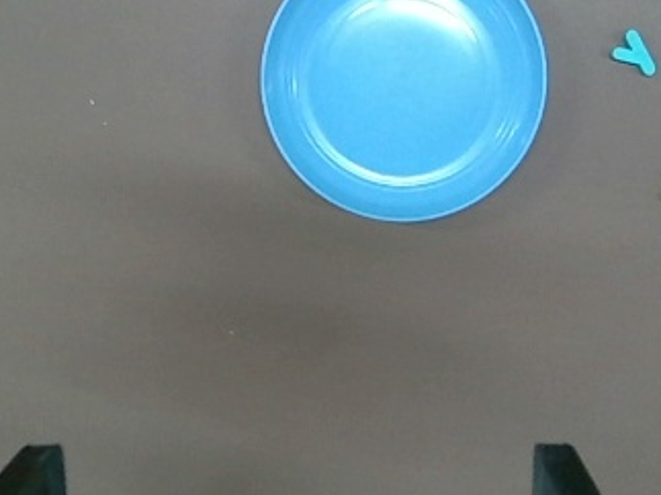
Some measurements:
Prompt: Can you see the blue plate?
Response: Yes

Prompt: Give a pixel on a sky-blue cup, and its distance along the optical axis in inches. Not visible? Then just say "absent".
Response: absent

